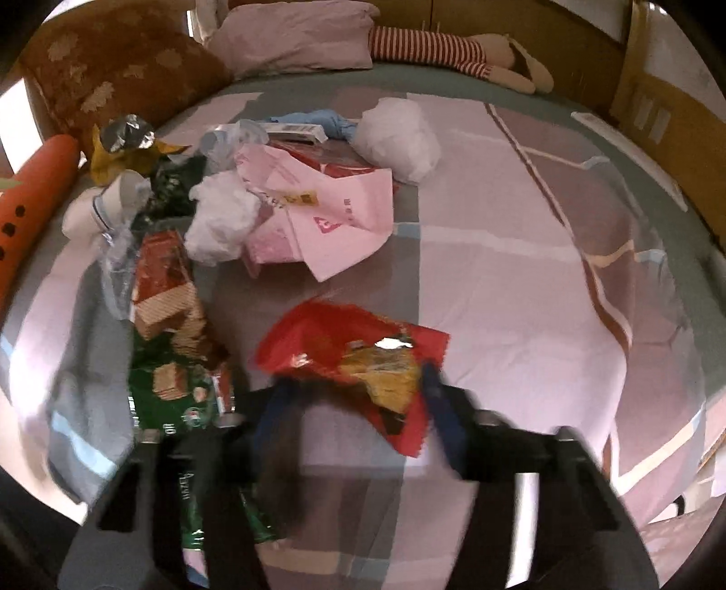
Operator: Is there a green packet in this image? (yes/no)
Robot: yes
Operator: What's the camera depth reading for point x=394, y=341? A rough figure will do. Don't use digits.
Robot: one hundred thirteen millimetres
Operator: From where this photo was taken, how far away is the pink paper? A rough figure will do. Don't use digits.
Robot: one hundred forty-four millimetres
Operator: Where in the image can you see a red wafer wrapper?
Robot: x=164, y=282
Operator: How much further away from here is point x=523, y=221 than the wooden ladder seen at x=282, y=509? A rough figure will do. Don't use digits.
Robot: not in view
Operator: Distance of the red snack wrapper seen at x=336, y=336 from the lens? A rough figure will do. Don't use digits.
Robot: one hundred eleven millimetres
